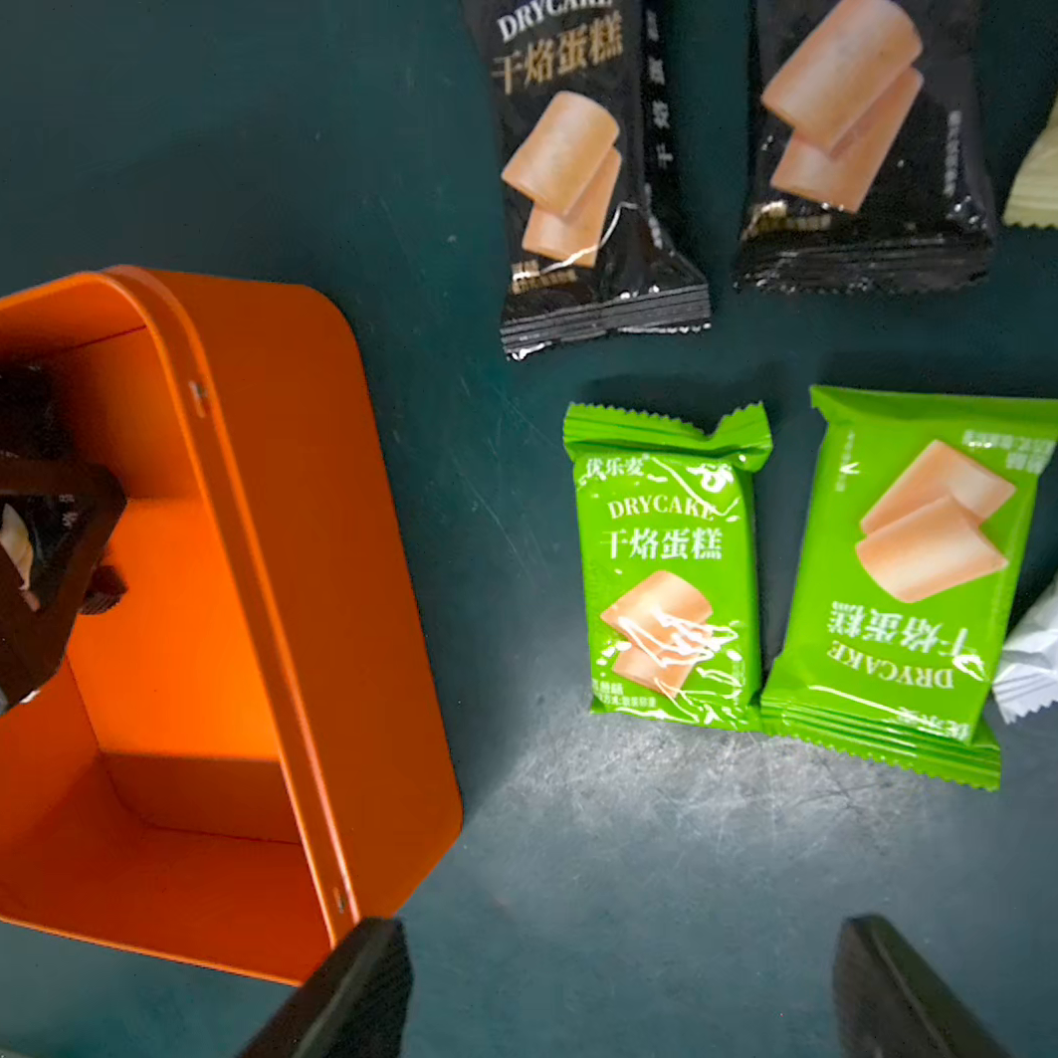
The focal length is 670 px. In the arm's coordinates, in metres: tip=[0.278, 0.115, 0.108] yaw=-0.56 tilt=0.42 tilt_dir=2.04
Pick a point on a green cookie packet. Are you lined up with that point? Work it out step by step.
Green cookie packet: pixel (926, 462)
Going straight down, the gripper lands at: (737, 714)
Gap right in the picture ~ 0.037 m
Gap up in the picture ~ 0.062 m
Picture right, in the arm's axes = (cos(yaw), sin(yaw)) = (cos(-0.56), sin(-0.56)) = (0.847, -0.531)
Picture up, in the arm's axes = (-sin(yaw), cos(yaw)) = (0.531, 0.847)
Move = gap right * picture right + gap up * picture up = 0.037 * (0.847, -0.531) + 0.062 * (0.531, 0.847) = (0.064, 0.033) m
Target = tip + move = (0.278, 0.115) + (0.064, 0.033) = (0.342, 0.148) m
Length of the move = sqrt(0.064**2 + 0.033**2) = 0.072 m
Lined up (within 0.02 m)? 0.072 >= 0.02, so no
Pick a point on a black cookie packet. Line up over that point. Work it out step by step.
Black cookie packet: pixel (574, 56)
Going straight down, the gripper lands at: (737, 714)
Gap right in the picture ~ -0.040 m
Gap up in the picture ~ 0.140 m
Picture right, in the arm's axes = (cos(yaw), sin(yaw)) = (cos(-0.56), sin(-0.56)) = (0.847, -0.531)
Picture up, in the arm's axes = (-sin(yaw), cos(yaw)) = (0.531, 0.847)
Move = gap right * picture right + gap up * picture up = -0.040 * (0.847, -0.531) + 0.140 * (0.531, 0.847) = (0.040, 0.140) m
Target = tip + move = (0.278, 0.115) + (0.040, 0.140) = (0.318, 0.255) m
Length of the move = sqrt(0.040**2 + 0.140**2) = 0.146 m
Lined up before the move (within 0.02 m)? 0.146 >= 0.02, so no
